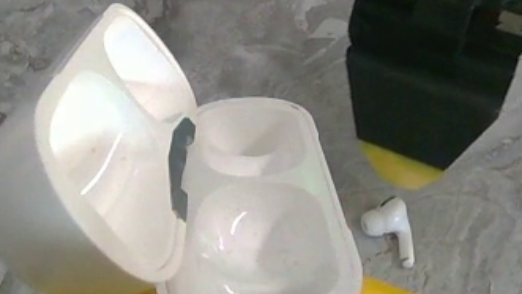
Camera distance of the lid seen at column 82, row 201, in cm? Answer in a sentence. In this image, the depth of the lid seen at column 82, row 201 is roughly 5.8 cm.
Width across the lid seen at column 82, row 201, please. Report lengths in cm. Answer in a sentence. To fit around the lid seen at column 82, row 201, the fingers should spread 2.2 cm.
